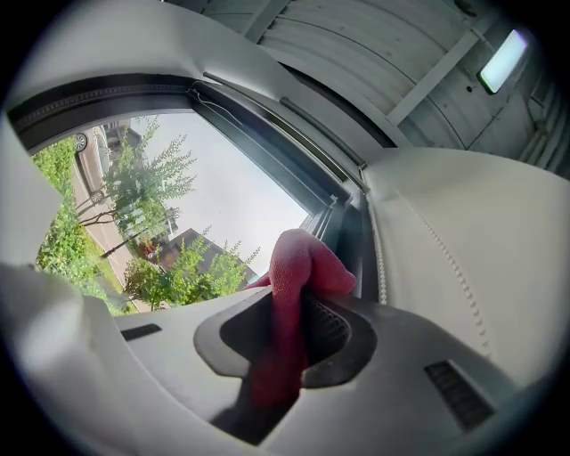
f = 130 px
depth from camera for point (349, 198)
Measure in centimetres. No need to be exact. About 32 centimetres.
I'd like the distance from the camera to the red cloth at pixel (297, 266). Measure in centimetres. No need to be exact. Around 9 centimetres.
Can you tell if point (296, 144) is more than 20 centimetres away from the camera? Yes
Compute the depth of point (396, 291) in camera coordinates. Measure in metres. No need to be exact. Point (396, 291) sits about 0.11 metres away.
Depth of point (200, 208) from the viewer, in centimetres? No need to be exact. Looks like 240 centimetres.
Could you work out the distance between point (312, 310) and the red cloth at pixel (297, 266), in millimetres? That's roughly 32 millimetres.
